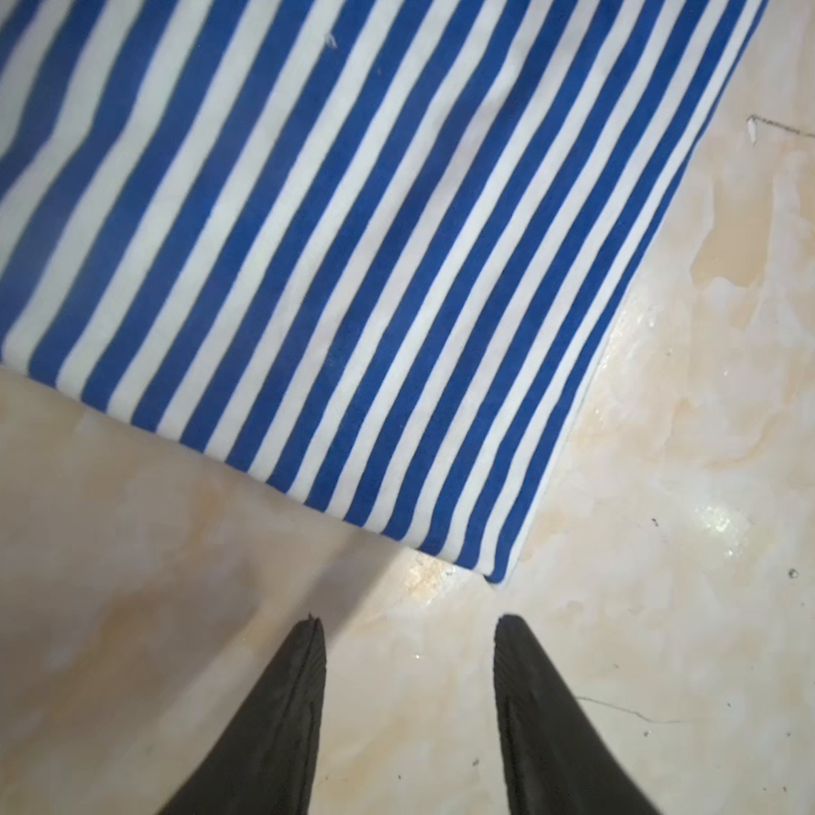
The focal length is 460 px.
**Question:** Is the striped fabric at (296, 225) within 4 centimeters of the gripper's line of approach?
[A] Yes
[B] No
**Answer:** [B]

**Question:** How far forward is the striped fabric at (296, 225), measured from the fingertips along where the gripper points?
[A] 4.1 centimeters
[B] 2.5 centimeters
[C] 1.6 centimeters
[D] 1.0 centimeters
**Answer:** [A]

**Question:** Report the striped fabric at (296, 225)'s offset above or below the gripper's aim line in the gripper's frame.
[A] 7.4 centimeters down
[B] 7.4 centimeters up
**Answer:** [B]

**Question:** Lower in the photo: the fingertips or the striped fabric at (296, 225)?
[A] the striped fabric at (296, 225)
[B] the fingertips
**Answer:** [B]

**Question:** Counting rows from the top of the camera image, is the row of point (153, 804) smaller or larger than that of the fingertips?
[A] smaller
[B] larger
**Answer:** [B]

